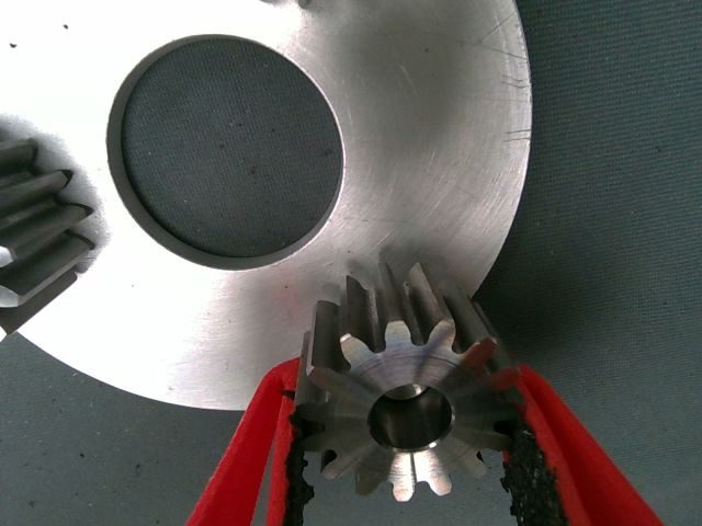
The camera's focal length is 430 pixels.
[request] the depth at the plate at (439,164) in inches? Format: JSON
[reply] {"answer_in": 3.9}
[request] What's the camera-distance offset of pixel (324,250) beyond pixel (485,415) in inches? Format: JSON
[reply] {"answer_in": 1.0}
[request] Depth of the smaller gear at (399,411) from the viewer in inches? Format: JSON
[reply] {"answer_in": 3.3}
